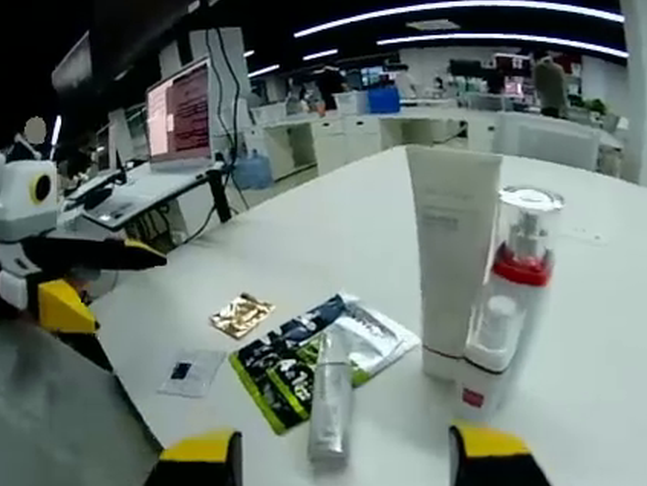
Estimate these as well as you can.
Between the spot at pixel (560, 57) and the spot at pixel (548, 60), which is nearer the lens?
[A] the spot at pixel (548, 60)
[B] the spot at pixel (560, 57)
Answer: [A]
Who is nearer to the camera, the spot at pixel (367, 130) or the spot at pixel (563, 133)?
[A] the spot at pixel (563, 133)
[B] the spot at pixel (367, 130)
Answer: [A]
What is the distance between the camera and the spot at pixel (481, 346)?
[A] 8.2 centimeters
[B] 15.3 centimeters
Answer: [B]
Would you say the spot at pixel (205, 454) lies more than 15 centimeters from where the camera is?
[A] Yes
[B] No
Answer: [B]
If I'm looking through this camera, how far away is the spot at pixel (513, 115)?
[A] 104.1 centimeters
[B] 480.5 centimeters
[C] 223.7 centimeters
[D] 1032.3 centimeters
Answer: [A]
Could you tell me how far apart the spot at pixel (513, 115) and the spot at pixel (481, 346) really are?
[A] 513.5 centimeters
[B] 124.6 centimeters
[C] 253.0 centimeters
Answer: [B]
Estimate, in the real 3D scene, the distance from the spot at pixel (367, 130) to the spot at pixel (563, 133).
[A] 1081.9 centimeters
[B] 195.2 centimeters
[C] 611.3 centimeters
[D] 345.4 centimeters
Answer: [B]
